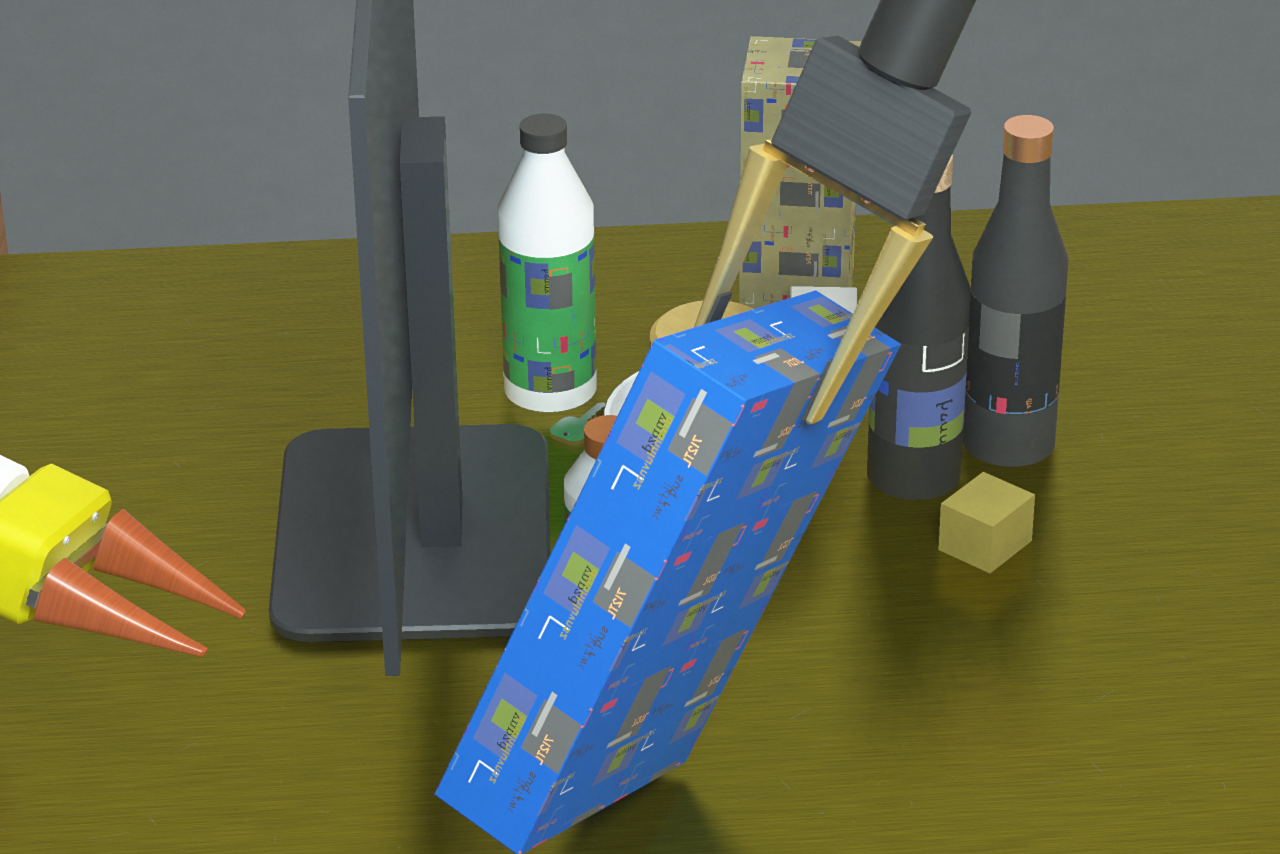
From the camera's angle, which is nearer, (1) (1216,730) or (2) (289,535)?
(1) (1216,730)

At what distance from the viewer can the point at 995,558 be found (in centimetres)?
202.3

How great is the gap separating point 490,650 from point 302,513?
178 millimetres

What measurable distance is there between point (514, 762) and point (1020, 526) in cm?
47.0

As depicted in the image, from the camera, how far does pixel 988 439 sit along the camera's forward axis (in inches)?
83.30

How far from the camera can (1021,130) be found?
2.02 m

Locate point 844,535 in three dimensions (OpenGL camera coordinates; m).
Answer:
(0.128, -0.068, -2.060)

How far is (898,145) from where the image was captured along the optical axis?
1627mm

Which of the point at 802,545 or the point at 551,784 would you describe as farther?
the point at 802,545

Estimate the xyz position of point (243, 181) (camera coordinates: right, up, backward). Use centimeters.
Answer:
(-47.2, 29.2, -393.4)

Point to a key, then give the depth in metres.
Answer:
[574,426], 2.159 metres

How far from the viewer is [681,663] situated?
5.740ft

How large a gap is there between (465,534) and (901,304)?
30.4 cm

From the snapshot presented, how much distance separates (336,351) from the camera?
2.24m

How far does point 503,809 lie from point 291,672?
29.1 centimetres

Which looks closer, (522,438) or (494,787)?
(494,787)

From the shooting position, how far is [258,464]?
83.89 inches

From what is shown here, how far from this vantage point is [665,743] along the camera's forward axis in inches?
71.23
